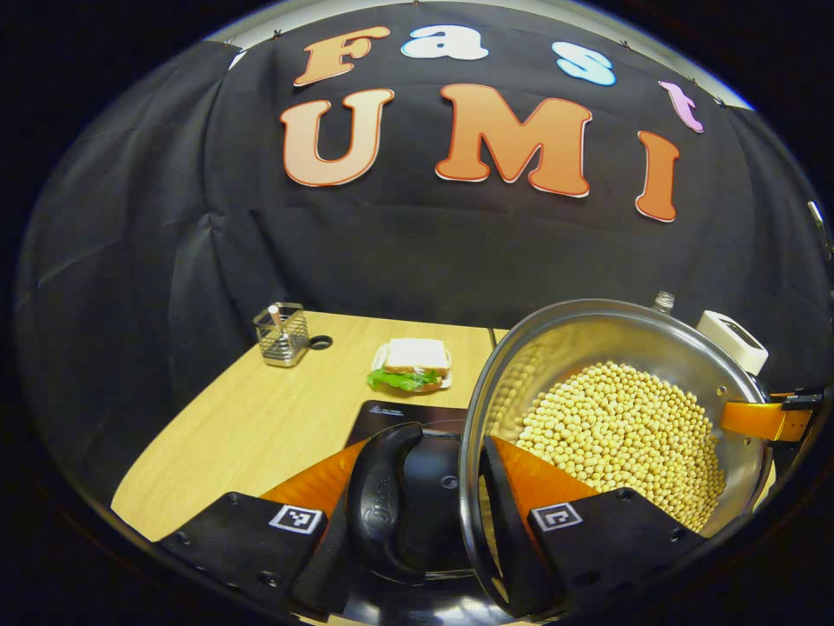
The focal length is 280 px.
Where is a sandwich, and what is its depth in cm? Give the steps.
Position in the image: (413, 370)
Endpoints: (383, 363), (449, 367)
Apparent size = sqrt((449 - 383)**2 + (367 - 363)**2) = 66 px
True size ~ 11.3 cm
Depth = focal length * true size / apparent size = 280 * 11.3 / 66 = 47.9 cm
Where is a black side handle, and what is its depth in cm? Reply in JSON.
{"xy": [374, 489], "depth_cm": 8.8}
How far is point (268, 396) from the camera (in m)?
0.392
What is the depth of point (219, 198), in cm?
56.1
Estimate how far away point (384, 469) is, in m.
0.102
